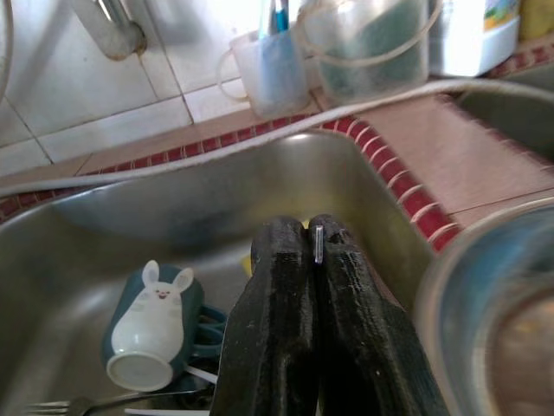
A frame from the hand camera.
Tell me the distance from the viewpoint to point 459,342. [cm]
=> 11.0
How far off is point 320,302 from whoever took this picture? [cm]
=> 7.2
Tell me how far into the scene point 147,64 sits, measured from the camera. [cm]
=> 39.0
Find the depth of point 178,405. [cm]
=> 31.3
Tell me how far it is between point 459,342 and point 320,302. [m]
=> 0.067
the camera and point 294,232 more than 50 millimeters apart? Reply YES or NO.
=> YES
